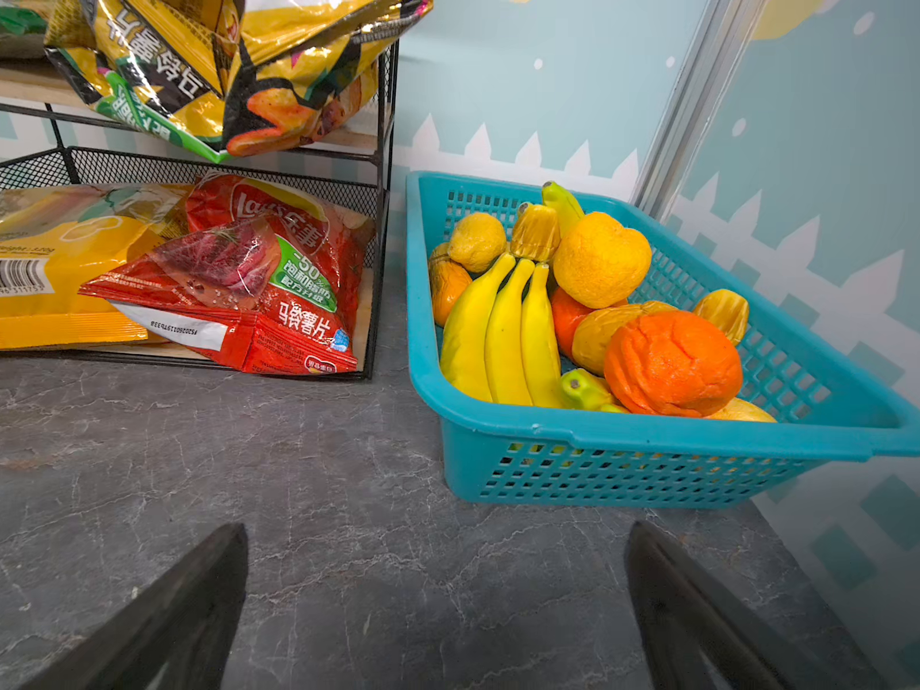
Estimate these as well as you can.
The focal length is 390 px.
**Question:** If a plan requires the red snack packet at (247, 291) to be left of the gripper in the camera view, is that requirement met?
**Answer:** yes

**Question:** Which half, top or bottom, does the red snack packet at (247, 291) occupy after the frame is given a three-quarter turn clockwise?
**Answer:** bottom

